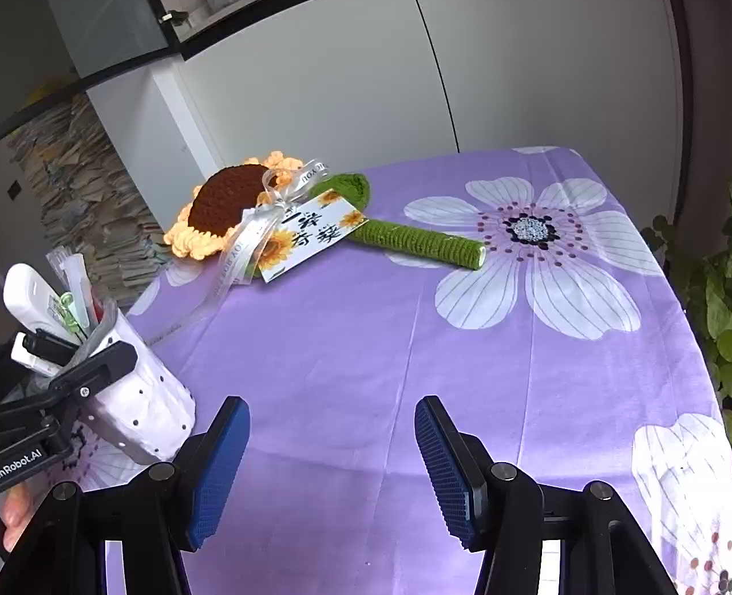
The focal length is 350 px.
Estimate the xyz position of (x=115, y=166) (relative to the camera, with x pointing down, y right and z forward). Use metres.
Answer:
(-0.406, -0.737, 0.809)

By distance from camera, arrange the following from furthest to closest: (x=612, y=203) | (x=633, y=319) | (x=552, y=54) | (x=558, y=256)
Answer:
(x=552, y=54) → (x=612, y=203) → (x=558, y=256) → (x=633, y=319)

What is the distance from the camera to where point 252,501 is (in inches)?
6.78

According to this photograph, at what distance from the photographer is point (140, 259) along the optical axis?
1.090 metres

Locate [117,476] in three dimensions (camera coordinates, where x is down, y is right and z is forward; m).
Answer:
(0.141, -0.193, 0.200)

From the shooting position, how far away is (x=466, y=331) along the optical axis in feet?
0.753

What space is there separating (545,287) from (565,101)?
533mm

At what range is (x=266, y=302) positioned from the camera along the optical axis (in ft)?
1.039

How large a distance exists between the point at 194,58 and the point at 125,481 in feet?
2.577

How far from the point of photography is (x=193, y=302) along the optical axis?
0.359 metres

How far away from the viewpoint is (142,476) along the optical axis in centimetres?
6.4

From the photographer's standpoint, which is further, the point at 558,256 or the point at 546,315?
the point at 558,256

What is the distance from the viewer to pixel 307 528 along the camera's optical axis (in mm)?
155

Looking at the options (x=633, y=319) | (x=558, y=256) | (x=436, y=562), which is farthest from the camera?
(x=558, y=256)

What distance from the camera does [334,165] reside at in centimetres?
72.4

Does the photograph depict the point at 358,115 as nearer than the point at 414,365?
No

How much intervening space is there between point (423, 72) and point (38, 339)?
67.5cm

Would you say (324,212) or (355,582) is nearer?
(355,582)

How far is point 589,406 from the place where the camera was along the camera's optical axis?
0.161 metres

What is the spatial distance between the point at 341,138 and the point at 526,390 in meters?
0.639

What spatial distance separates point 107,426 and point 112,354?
5.8 cm

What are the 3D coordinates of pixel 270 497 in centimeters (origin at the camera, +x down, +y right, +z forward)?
(11.4, -5.2, 17.3)

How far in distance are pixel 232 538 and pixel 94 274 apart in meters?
1.578
